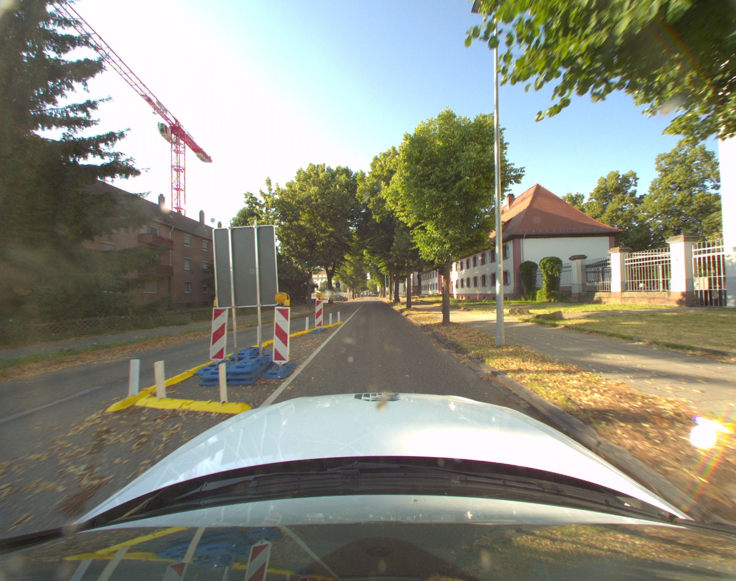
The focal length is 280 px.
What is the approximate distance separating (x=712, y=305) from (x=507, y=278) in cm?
1940

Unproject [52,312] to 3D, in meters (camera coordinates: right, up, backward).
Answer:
(-11.70, -0.84, -10.04)

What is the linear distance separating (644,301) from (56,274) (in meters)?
28.2

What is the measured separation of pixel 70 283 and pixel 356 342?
37.9ft

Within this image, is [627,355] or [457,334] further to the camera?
[457,334]

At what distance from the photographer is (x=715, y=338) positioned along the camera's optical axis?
6320mm

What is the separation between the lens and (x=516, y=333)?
8.57 m

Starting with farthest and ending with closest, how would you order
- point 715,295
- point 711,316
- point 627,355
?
point 715,295 → point 711,316 → point 627,355

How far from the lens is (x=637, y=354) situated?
5562mm

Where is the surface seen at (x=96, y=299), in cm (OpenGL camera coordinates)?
(-1122, -42, -1118)

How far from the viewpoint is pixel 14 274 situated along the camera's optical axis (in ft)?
32.2

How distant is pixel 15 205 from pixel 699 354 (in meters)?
20.1

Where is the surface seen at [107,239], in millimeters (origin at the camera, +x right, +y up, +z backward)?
(-12082, 2238, -12539)

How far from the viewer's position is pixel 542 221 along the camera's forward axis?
30316 mm

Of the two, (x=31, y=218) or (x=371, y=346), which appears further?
(x=31, y=218)

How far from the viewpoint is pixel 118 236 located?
12.8 meters

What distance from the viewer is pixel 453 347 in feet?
24.2

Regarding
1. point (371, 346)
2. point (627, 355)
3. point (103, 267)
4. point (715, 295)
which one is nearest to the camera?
point (627, 355)

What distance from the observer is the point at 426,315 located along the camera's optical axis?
15930 mm

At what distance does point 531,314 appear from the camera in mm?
13817

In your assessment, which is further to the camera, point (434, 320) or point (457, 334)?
point (434, 320)

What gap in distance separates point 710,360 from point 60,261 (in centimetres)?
2090

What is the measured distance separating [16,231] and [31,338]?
170 inches
